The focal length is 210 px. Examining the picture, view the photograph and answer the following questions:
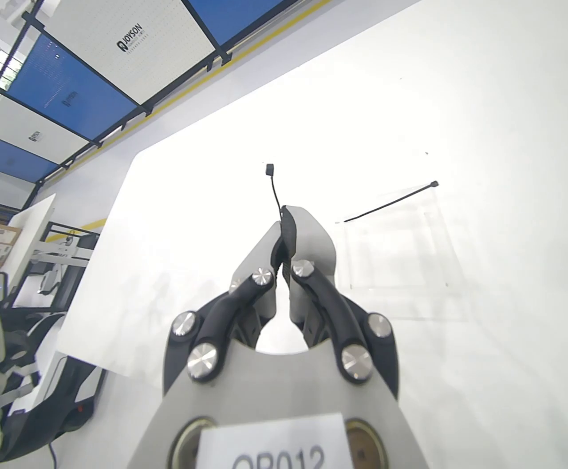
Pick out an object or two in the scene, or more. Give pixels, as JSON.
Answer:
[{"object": "thin black plastic zip tie", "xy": [269, 169]}, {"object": "clear sheet", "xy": [400, 267]}]

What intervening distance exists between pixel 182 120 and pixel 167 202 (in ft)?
6.979

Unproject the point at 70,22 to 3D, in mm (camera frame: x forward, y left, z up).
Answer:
(1819, 2056, 1880)

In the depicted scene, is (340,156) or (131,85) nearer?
(340,156)

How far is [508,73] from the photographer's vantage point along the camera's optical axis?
8.87 inches

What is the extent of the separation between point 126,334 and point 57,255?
5.928 feet

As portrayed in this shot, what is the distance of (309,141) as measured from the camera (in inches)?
13.07

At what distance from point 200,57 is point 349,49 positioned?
2546 mm

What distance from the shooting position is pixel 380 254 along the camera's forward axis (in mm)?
222

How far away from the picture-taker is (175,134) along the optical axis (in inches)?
23.42

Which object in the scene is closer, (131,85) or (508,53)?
(508,53)

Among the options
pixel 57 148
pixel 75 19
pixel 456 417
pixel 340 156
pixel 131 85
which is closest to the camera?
pixel 456 417

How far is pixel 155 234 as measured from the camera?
45.1cm

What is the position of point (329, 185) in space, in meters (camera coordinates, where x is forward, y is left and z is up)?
(0.286, -0.060, 0.054)

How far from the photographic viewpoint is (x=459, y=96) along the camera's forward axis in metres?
0.244

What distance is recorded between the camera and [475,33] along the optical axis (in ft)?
0.855

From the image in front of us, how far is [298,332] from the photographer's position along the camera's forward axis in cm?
23.2

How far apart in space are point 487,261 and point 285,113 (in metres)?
0.370
